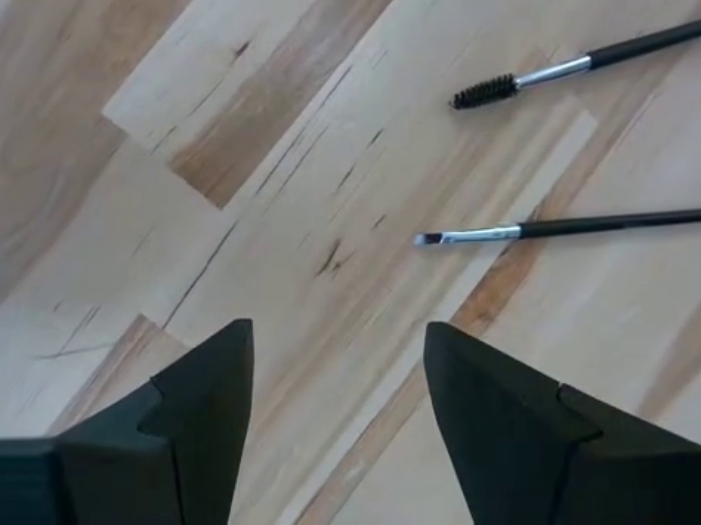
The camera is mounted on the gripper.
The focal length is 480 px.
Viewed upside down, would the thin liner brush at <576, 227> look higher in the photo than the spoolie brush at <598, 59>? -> yes
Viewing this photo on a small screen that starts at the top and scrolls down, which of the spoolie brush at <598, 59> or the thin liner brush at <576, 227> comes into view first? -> the spoolie brush
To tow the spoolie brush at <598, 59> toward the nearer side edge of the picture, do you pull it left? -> no
